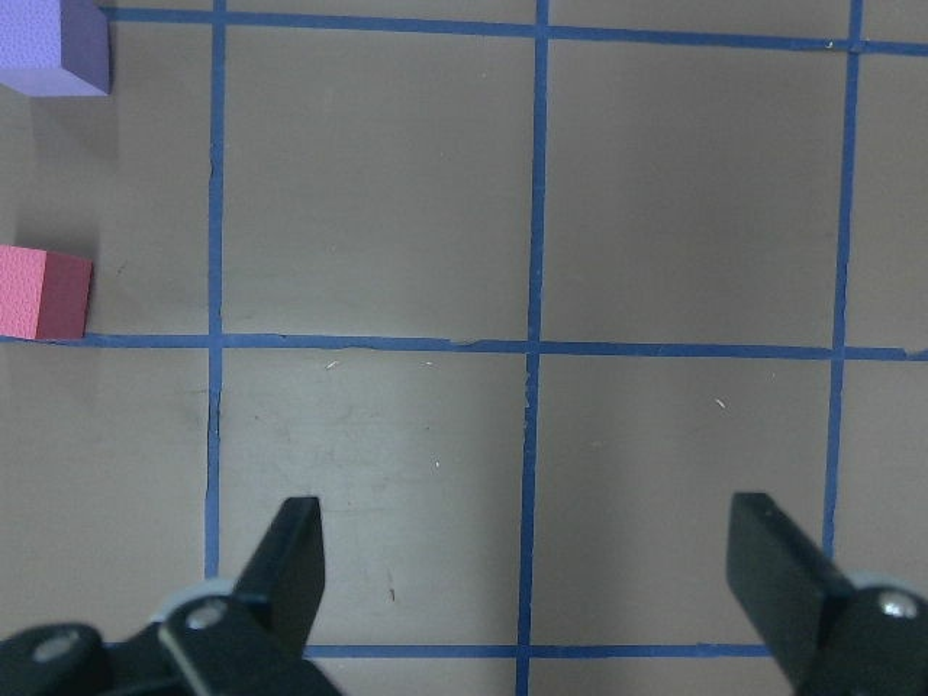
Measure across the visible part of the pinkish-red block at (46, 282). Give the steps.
Actual size: about 6.0 cm
Opposite edges: (46, 251), (46, 340)
Apparent size = 340 - 251 = 89 px
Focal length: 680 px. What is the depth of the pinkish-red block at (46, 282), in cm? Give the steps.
Depth = focal length * actual size / apparent size = 680 * 6.0 / 89 = 45.8 cm
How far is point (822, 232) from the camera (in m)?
0.526
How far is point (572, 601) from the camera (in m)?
0.530
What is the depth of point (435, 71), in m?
0.507
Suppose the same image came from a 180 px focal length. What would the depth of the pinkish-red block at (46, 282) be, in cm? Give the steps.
Depth = focal length * actual size / apparent size = 180 * 6.0 / 89 = 12.1 cm
